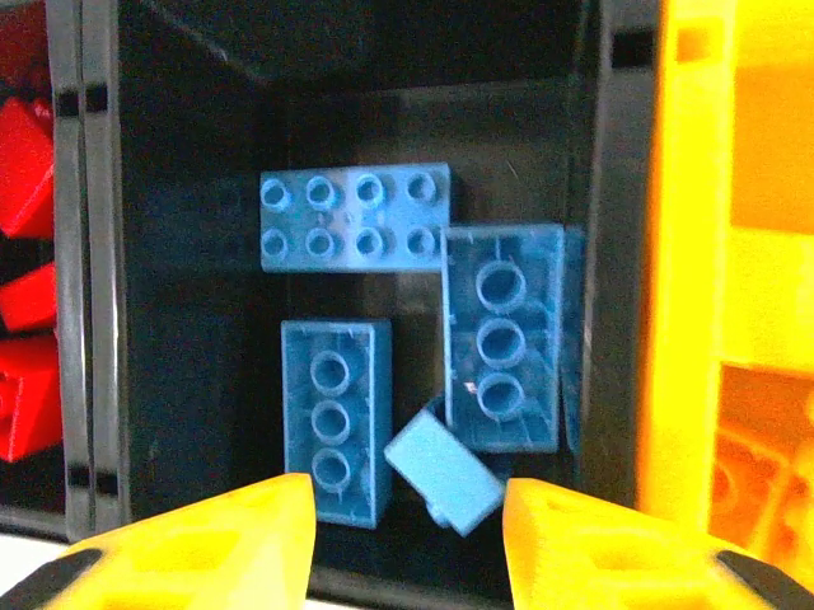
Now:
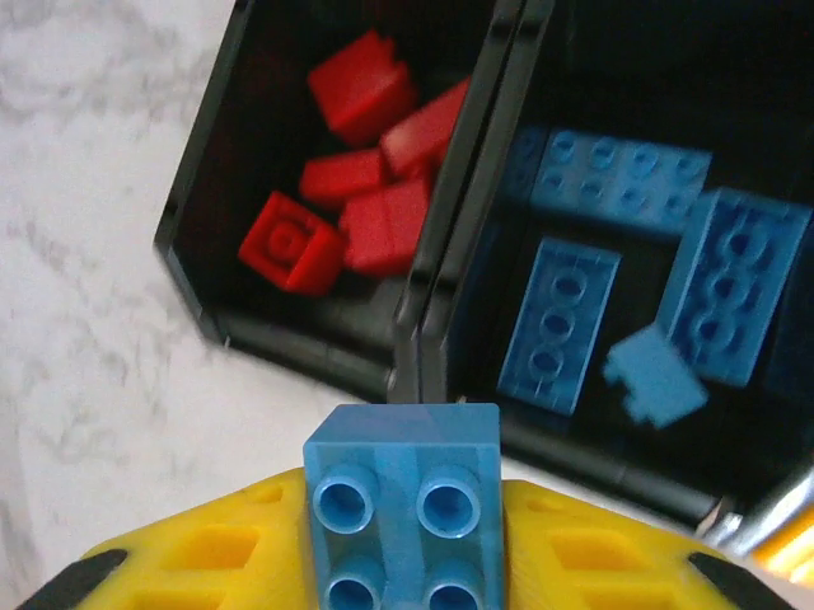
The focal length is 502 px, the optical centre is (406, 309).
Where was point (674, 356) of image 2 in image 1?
[458, 445]
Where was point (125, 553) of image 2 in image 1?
on the gripper
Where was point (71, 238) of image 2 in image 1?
out of view
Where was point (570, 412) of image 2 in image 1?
[372, 523]
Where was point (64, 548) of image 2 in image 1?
out of view
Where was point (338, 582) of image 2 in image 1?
moved
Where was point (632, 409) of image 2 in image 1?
[433, 515]
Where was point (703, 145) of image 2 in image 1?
[453, 137]
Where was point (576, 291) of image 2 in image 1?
[341, 375]
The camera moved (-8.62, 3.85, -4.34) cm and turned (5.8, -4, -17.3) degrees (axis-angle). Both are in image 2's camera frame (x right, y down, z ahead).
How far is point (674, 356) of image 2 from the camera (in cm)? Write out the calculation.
Same point in image 1: (458, 445)
Lens distortion: small
With the camera's turn undone = (458, 445) rotated by (-5.8, 4, 17.3) degrees = (443, 517)
Parallax in x = 443 − 674 = -231 px
Pixels from centre = 443 − 406 = 37 px
Depth = (focal length × move right − pixels from centre × move ahead) ÷ parallax = (502 × (-8.62) − 37 × (-4.34)) ÷ (-231) = (-4327.24 − (-160.58)) ÷ (-231) = -4166.66 ÷ (-231) = 18.0 cm
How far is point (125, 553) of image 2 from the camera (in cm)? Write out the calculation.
Same point in image 1: it moves with the camera, so can't triangulate
Depth by eye ≈ 6.3 cm
